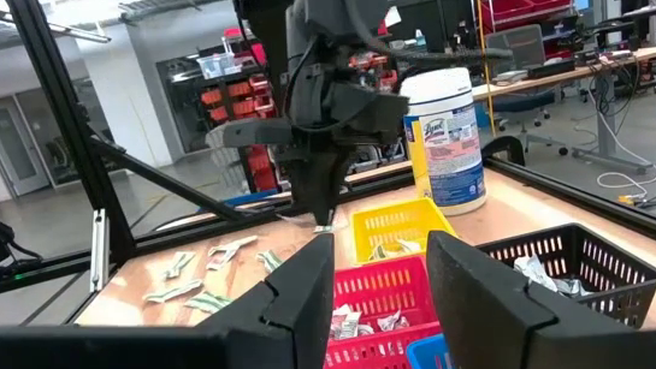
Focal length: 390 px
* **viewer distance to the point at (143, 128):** 465.7 cm
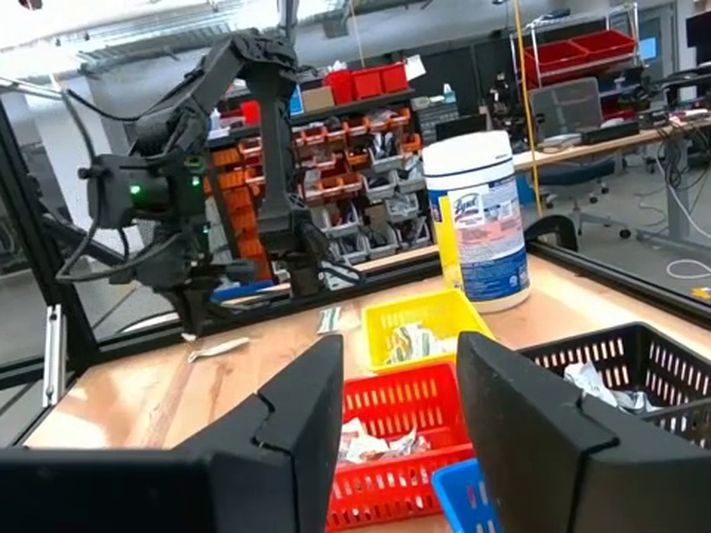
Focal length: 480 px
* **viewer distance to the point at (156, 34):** 412.8 cm
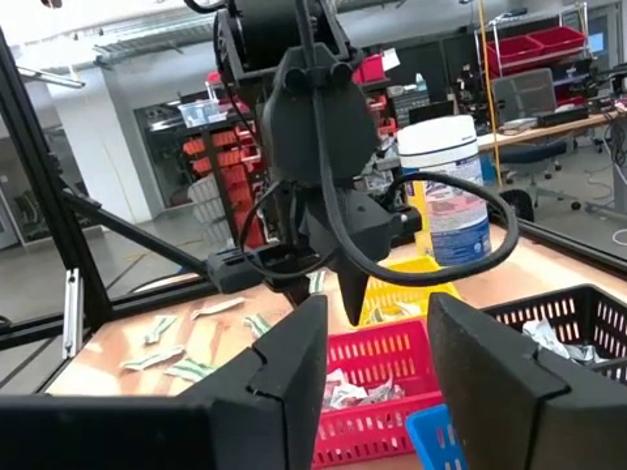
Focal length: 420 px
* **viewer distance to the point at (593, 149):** 397.6 cm
